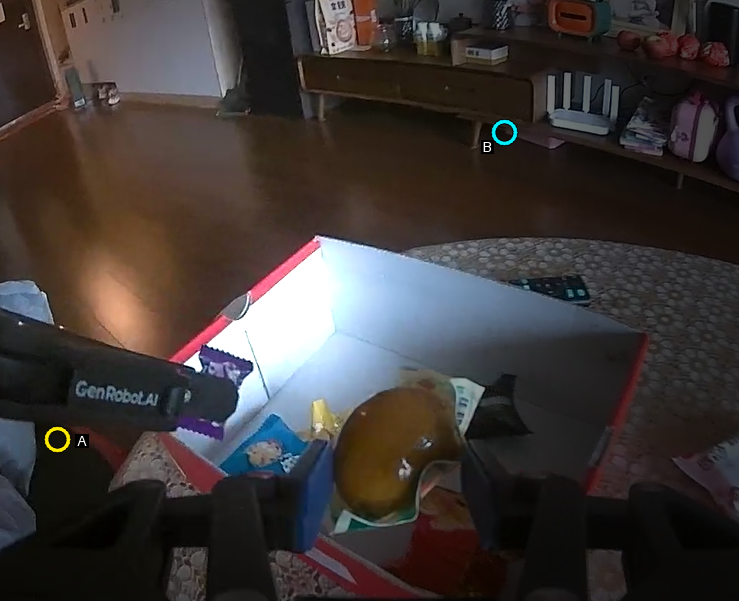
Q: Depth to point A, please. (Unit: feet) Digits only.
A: 2.9
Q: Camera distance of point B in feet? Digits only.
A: 6.9
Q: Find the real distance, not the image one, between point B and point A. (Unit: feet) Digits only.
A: 6.4
